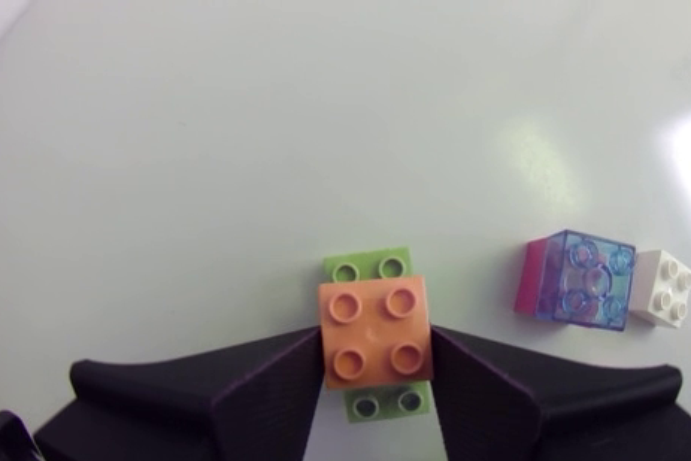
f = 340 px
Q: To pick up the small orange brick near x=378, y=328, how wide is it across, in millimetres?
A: ~32 mm
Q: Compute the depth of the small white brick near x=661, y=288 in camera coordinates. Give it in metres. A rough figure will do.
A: ~0.12 m
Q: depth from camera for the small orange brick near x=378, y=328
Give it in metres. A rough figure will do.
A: ~0.10 m
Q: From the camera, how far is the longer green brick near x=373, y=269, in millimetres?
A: ~117 mm
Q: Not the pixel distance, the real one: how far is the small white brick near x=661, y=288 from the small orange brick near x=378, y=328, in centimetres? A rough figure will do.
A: ~14 cm
